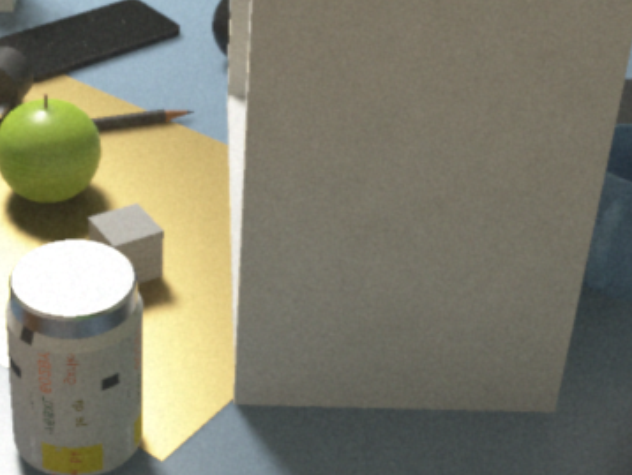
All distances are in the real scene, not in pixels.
how far between the spot at 152,428 and the spot at 599,311
29.0cm
At what distance from the camera does the spot at 512,447 appear?
75.6cm
So how far is the spot at 544,320 from the spot at 512,447?
7.1cm
Estimate the distance from the camera to the spot at 599,311.
85.8cm
Camera-to-spot at 544,320 range?
74.3cm
Depth to the spot at 57,163, please.
86.9cm
Determine whether the spot at 504,237 is located at a distance greater than 30cm from the camera. Answer yes or no.
yes
How far is the spot at 555,274 from me, looking through this camera?
72.5cm
